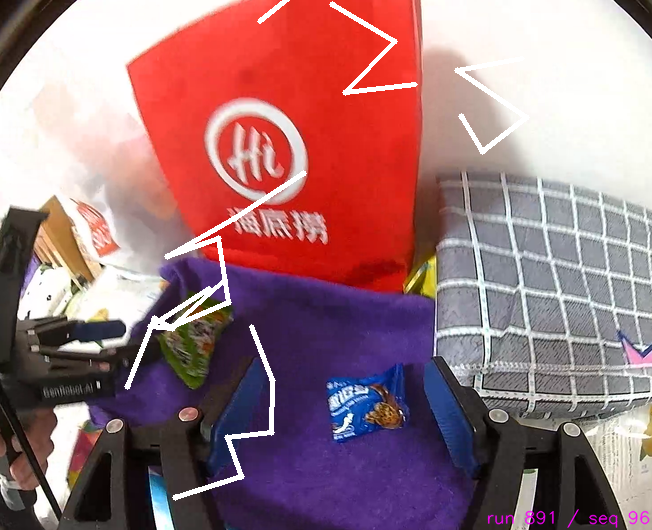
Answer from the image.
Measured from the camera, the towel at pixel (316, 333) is 0.24 m away.
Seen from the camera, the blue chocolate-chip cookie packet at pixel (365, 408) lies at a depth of 0.18 m.
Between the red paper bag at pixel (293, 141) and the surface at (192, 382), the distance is 0.21 m.
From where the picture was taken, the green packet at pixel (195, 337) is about 0.21 m away.
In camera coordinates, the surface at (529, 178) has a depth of 0.22 m.
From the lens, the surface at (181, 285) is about 0.28 m away.
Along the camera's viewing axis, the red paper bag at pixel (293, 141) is 0.17 m out.
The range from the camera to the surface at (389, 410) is 0.17 m.
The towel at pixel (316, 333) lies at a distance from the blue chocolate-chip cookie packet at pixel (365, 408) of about 0.09 m.
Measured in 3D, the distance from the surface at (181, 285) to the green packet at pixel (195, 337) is 0.10 m.
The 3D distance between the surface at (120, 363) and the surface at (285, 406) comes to 0.13 m.
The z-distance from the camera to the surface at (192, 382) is 0.21 m.
